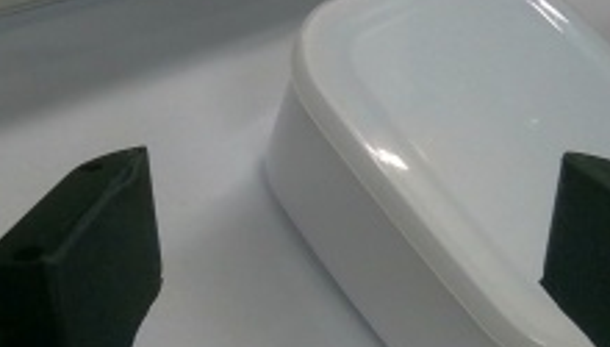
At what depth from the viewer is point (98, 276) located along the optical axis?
8.2 cm

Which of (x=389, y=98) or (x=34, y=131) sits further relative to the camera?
(x=34, y=131)

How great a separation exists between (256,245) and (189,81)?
0.233 feet

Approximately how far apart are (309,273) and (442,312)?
53 mm

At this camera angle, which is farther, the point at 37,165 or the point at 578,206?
the point at 37,165

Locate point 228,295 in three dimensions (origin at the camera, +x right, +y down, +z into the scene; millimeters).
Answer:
(-24, 38, 187)

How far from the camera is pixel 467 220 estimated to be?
147 millimetres

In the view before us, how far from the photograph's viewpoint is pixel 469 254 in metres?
0.142

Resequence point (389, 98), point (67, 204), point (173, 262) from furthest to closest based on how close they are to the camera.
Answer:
point (173, 262)
point (389, 98)
point (67, 204)

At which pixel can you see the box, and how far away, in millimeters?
(494,159), 162 millimeters

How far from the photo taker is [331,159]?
17.0 centimetres

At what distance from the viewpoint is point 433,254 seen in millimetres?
143

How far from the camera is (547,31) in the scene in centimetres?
20.3

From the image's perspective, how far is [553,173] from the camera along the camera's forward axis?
0.167 meters

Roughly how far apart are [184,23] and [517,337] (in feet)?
0.576

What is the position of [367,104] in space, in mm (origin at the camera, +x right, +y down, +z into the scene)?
(16, -18, 159)

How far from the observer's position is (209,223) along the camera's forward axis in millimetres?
199

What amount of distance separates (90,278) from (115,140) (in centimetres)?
13.4
